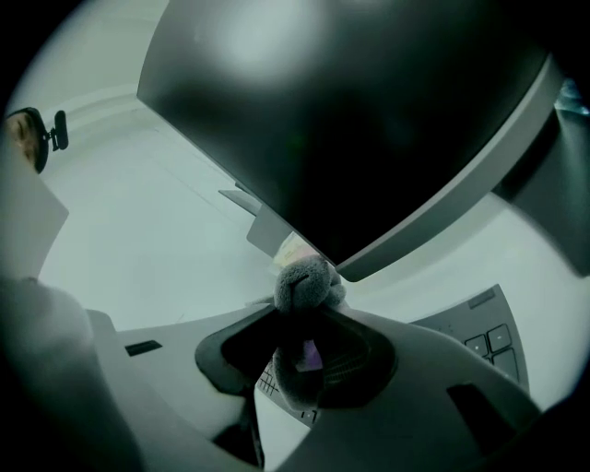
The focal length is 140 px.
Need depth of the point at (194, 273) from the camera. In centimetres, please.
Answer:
57.6 centimetres from the camera.
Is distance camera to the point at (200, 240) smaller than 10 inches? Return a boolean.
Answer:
False
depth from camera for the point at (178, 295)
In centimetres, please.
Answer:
The point at (178, 295) sits about 48.4 centimetres away.
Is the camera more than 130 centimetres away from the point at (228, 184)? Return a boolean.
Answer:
False
